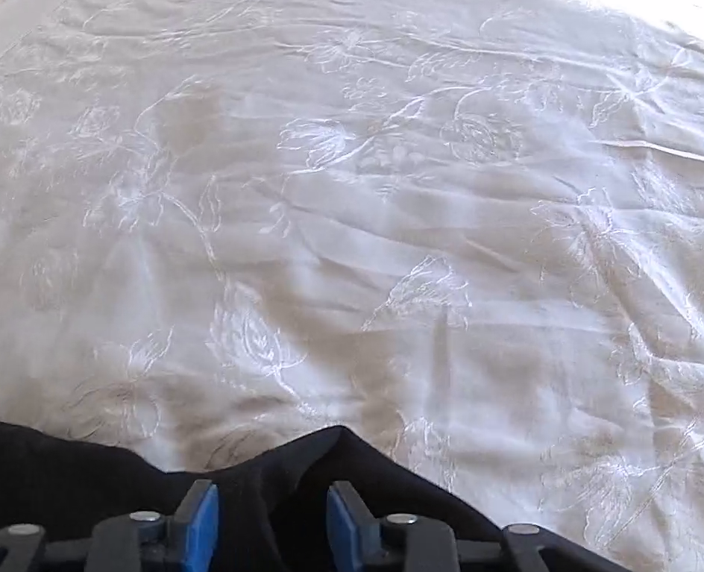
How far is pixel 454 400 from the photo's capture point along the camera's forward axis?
0.254 m

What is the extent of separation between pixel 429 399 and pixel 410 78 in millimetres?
263

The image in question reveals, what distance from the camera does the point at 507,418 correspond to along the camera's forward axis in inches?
9.65

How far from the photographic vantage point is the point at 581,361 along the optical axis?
10.11 inches

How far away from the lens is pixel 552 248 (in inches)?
11.59

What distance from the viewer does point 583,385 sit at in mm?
250

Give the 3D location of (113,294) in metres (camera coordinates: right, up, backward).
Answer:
(-0.145, -0.003, -0.319)

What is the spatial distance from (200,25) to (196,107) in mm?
175

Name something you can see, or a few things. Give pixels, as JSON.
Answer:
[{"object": "pants", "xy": [19, 473]}]

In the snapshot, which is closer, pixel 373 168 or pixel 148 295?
pixel 148 295

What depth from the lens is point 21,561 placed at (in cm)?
6.5

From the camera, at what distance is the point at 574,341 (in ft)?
0.862

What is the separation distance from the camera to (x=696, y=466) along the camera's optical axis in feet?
0.715

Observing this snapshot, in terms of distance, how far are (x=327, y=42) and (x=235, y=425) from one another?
0.352 metres

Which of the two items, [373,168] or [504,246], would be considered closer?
[504,246]

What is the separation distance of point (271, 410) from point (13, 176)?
0.341m

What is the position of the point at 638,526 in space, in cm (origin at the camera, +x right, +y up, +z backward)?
(13.1, -10.0, -20.7)

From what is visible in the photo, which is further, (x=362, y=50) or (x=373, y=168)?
(x=362, y=50)
